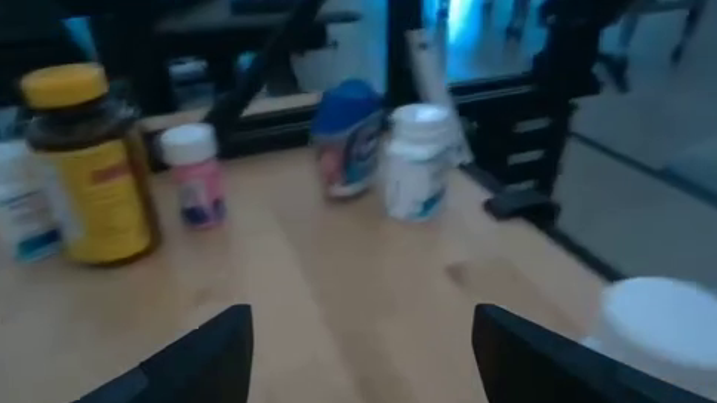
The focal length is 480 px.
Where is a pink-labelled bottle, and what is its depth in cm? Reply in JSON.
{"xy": [187, 142], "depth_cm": 35.8}
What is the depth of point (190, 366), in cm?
7.5
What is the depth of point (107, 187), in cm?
32.6
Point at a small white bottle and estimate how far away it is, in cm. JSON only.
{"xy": [12, 196], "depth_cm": 34.2}
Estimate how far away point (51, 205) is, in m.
0.34
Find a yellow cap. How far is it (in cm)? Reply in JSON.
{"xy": [58, 86], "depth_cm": 29.8}
